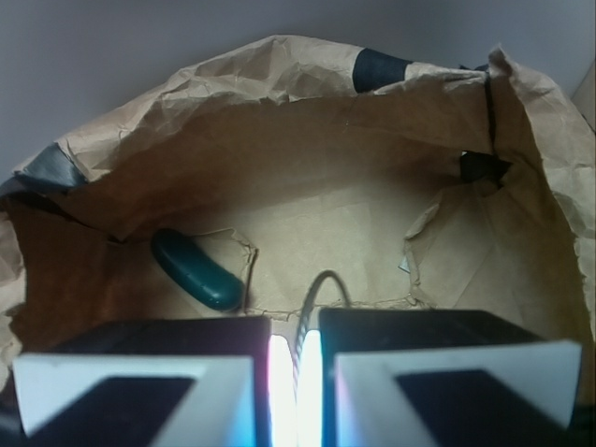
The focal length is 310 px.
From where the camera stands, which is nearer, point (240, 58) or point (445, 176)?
point (240, 58)

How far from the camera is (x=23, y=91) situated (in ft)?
0.49

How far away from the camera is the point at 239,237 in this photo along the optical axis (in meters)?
0.21

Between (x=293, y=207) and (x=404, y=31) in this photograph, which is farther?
(x=293, y=207)

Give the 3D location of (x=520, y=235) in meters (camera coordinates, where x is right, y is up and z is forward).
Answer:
(0.122, -0.006, 0.167)

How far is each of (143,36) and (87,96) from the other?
0.05 meters

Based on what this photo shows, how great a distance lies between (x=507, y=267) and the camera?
17.4 cm

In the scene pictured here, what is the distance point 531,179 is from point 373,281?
0.316ft

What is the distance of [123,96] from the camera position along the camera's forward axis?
0.16 m

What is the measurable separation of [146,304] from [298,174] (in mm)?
134

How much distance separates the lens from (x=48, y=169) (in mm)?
112

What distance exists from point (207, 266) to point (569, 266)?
19.0 centimetres

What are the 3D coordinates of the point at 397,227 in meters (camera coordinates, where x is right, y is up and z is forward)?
(0.062, -0.003, 0.197)

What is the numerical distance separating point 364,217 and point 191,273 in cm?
11.4

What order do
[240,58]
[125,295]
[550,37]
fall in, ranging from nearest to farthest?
[240,58]
[550,37]
[125,295]

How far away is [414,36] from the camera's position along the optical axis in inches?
6.06

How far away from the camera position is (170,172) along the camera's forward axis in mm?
179

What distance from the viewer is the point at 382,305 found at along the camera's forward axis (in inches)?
7.18

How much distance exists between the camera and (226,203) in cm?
21.3

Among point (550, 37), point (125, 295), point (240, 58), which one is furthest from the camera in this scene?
point (125, 295)

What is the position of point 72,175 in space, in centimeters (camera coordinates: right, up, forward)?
(-9.0, 1.9, 11.6)

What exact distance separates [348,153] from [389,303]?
0.309ft

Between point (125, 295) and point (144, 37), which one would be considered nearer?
point (144, 37)
